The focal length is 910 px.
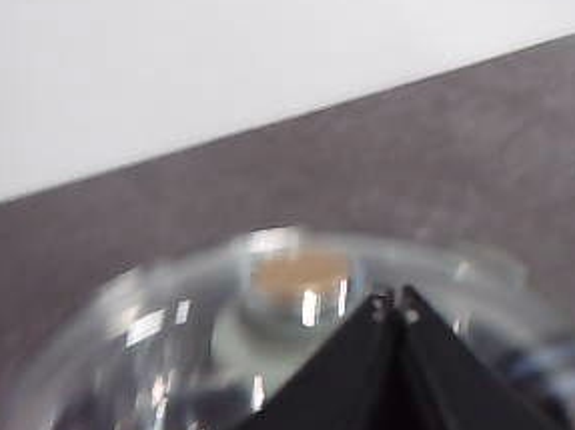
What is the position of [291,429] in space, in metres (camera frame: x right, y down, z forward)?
(0.001, 0.021, 0.092)

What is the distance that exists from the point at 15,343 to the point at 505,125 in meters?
0.530

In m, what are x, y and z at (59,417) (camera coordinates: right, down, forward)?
(-0.088, 0.079, 0.381)

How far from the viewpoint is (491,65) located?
43.61 inches

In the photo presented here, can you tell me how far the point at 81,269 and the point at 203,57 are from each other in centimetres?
27.9

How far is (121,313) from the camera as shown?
0.438 m

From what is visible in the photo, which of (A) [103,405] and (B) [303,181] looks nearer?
(A) [103,405]

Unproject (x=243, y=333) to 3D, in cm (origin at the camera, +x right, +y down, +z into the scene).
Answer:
(-1.6, 4.3, 34.6)

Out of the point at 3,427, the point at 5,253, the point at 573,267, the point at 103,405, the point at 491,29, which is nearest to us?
the point at 3,427

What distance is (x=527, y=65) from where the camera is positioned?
1102 mm

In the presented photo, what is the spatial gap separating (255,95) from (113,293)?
1.771ft

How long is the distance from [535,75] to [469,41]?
97mm

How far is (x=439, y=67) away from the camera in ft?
3.602

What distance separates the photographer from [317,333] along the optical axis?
329 mm

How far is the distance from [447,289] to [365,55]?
24.37 inches

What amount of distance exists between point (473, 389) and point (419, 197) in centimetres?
70.9

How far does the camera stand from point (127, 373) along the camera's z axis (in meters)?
0.413

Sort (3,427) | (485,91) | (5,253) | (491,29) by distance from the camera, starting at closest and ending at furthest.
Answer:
(3,427)
(5,253)
(485,91)
(491,29)

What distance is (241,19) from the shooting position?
0.912 m

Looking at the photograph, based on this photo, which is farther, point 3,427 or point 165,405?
point 165,405

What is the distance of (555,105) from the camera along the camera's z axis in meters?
0.979

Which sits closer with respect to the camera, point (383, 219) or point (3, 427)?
point (3, 427)

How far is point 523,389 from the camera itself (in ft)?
1.311
